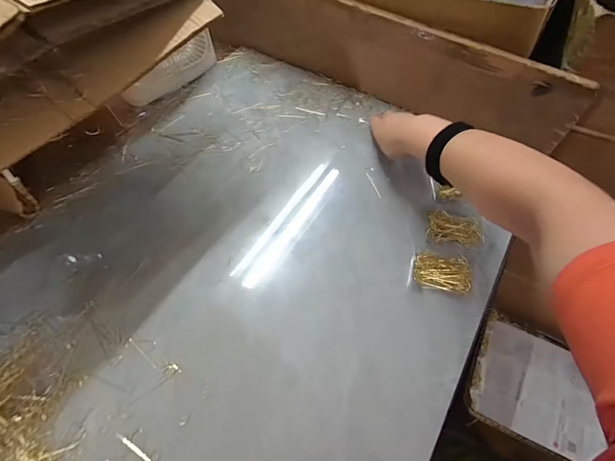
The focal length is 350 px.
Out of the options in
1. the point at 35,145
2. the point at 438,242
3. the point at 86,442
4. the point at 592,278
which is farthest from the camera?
the point at 438,242

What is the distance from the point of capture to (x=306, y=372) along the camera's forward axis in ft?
1.310

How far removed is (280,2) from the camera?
613mm

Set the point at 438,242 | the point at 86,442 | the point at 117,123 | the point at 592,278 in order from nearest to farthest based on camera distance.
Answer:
the point at 592,278
the point at 86,442
the point at 438,242
the point at 117,123

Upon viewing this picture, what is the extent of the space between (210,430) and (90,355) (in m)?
0.165

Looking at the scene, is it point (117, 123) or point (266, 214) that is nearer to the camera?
point (266, 214)

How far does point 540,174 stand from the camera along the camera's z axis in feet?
0.943

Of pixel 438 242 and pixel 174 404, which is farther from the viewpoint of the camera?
pixel 438 242

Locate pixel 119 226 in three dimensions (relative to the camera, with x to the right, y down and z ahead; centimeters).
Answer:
(-25.8, -0.6, 50.9)

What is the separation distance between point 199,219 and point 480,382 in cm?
64.4

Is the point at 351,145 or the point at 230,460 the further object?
the point at 351,145

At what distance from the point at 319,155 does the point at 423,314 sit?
0.295m

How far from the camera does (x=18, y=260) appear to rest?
1.607 feet

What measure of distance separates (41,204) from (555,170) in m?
0.633

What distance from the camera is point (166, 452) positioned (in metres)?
0.362

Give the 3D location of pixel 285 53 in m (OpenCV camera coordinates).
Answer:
(-0.041, -0.351, 0.701)

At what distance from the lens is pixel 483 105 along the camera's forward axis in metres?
0.538

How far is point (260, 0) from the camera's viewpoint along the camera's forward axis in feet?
2.082

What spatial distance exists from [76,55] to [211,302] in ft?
0.964

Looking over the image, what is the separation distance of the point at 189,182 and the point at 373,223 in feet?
0.928

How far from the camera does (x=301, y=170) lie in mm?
556

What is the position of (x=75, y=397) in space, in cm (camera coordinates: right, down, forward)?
(-24.5, 17.8, 39.6)

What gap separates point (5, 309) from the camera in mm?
454
